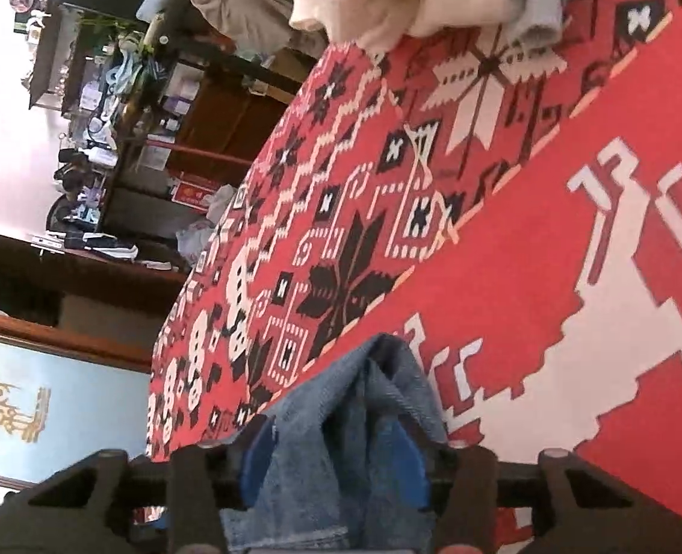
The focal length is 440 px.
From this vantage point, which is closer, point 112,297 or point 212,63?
point 212,63

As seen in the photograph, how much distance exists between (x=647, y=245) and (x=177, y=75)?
1843 millimetres

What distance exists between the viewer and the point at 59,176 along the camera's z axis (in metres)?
1.944

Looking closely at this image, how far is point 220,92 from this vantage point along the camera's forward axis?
160.8cm

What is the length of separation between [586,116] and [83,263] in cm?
237.2

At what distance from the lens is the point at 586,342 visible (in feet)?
0.408

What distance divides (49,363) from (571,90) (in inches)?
82.02

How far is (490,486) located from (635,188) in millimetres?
107

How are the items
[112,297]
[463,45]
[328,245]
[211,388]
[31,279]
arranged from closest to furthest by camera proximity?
[463,45], [328,245], [211,388], [31,279], [112,297]

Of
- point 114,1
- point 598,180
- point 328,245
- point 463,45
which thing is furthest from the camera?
point 114,1

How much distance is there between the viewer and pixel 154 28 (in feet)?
4.052

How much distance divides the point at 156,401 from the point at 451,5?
66.7 centimetres

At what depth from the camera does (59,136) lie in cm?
197.9

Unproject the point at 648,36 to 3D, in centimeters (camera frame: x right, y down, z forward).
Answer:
(11.3, -9.2, 11.9)

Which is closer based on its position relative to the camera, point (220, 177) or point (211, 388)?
point (211, 388)

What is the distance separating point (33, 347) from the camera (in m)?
1.637

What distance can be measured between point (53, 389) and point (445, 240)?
1960mm

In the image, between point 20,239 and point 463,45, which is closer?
point 463,45

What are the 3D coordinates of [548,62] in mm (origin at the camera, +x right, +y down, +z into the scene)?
(89, -94, 162)

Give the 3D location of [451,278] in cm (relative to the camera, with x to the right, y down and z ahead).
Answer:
(4.7, 0.0, 18.7)

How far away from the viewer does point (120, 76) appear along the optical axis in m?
1.501

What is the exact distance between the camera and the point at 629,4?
0.126m

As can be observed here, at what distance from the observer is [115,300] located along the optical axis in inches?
112.97
